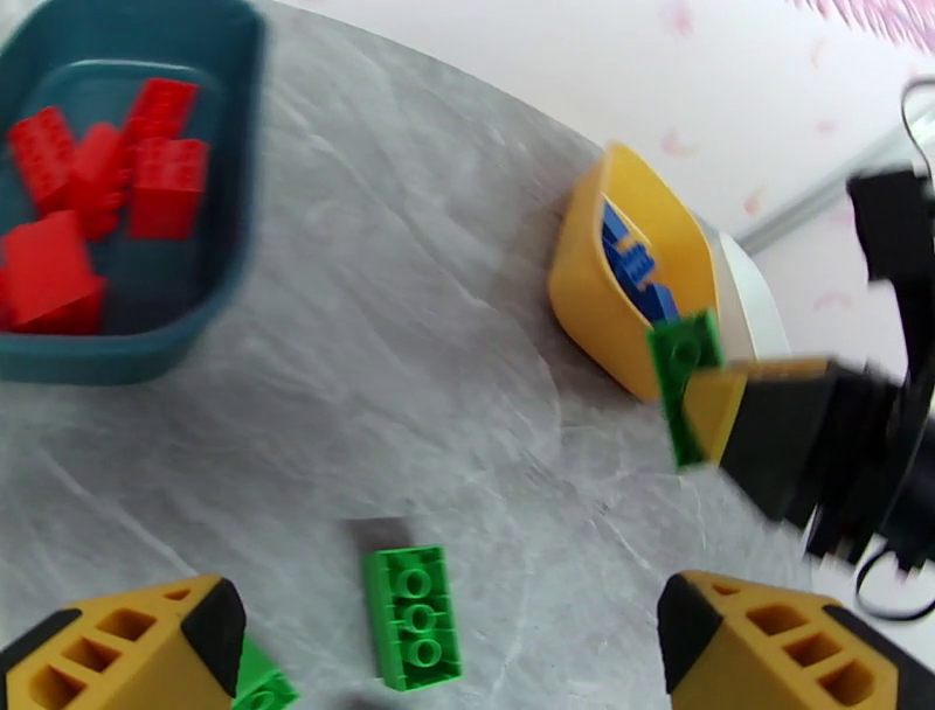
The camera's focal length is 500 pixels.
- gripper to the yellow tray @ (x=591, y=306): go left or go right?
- Pretty sure it's right.
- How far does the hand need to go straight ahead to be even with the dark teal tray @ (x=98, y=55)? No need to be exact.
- 21 centimeters more.
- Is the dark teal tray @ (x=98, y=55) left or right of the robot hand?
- That's left.
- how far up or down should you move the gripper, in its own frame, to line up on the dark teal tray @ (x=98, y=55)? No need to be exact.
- Just 17 centimeters up.
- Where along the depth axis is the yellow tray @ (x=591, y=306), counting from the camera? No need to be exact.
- The yellow tray @ (x=591, y=306) sits about 32 centimeters away.
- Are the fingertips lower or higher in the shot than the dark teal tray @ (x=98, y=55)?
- In the shot, the fingertips appear lower than the dark teal tray @ (x=98, y=55).
